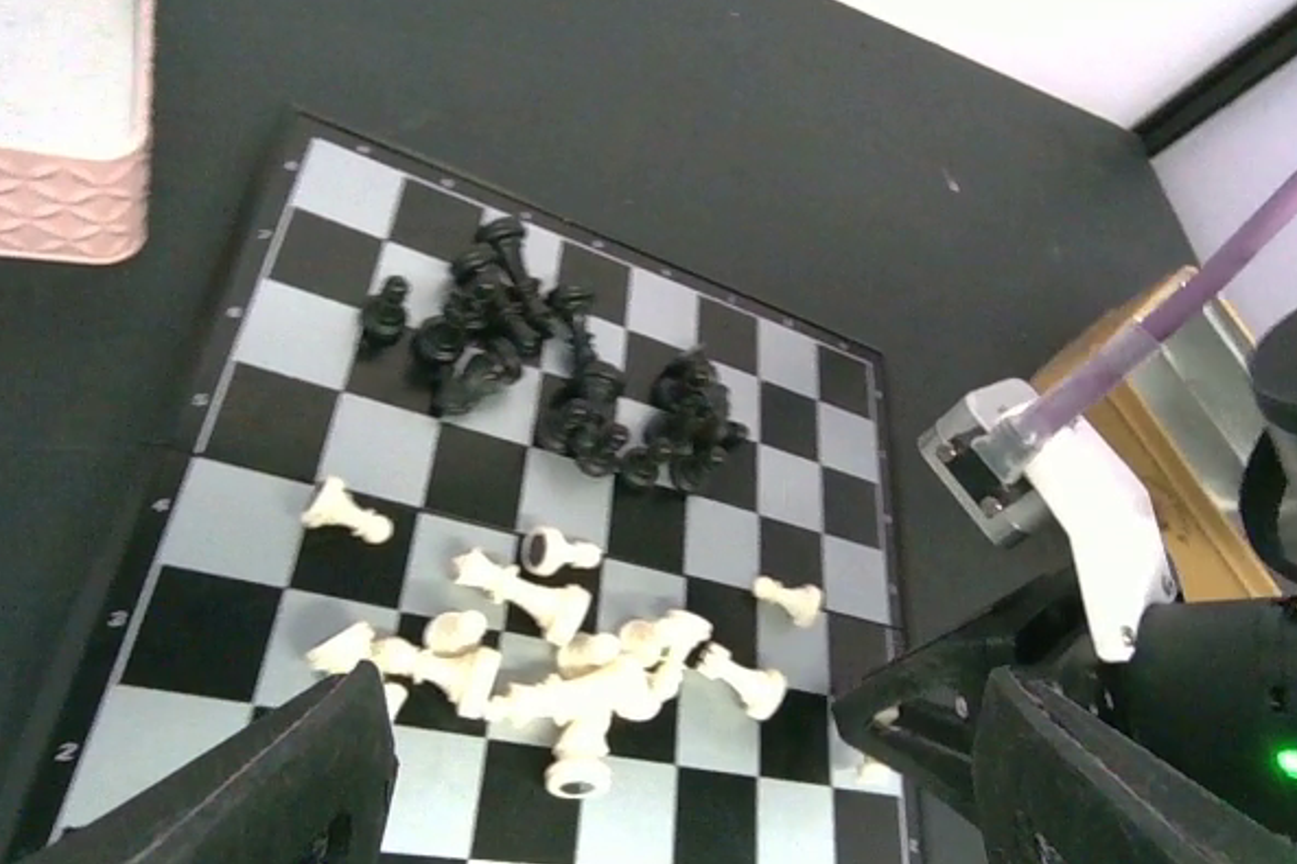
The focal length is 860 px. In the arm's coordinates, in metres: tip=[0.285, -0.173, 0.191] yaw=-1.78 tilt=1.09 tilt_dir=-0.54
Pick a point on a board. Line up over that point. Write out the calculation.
Board: at (738, 814)
Where the gripper would land: (356, 844)
Offset right in the image ≈ 0.117 m
Offset up in the image ≈ 0.016 m
Image right, in the arm's axes = (cos(yaw), sin(yaw)) = (cos(-1.78), sin(-1.78)) = (-0.208, -0.978)
Image up, in the arm's axes = (-sin(yaw), cos(yaw)) = (0.978, -0.208)
Move = offset right × image right + offset up × image up = 0.117 × (-0.208, -0.978) + 0.016 × (0.978, -0.208) = (-0.009, -0.118) m
Goal = tip + move = (0.285, -0.173) + (-0.009, -0.118) = (0.276, -0.291) m
Distance to move = √((-0.009)² + (-0.118)²) = 0.118 m
Lined up already (within 0.02 m)? 0.118 ≥ 0.02, so no
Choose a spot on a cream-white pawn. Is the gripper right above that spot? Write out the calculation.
Cream-white pawn: at (331, 510)
Where the gripper would land: (356, 844)
Offset right in the image ≈ -0.026 m
Offset up in the image ≈ 0.082 m
Image right, in the arm's axes = (cos(yaw), sin(yaw)) = (cos(-1.78), sin(-1.78)) = (-0.208, -0.978)
Image up, in the arm's axes = (-sin(yaw), cos(yaw)) = (0.978, -0.208)
Move = offset right × image right + offset up × image up = -0.026 × (-0.208, -0.978) + 0.082 × (0.978, -0.208) = (0.086, 0.008) m
Goal = tip + move = (0.285, -0.173) + (0.086, 0.008) = (0.371, -0.165) m
Distance to move = √(0.086² + 0.008²) = 0.086 m
Lined up (within 0.02 m)? 0.086 ≥ 0.02, so no
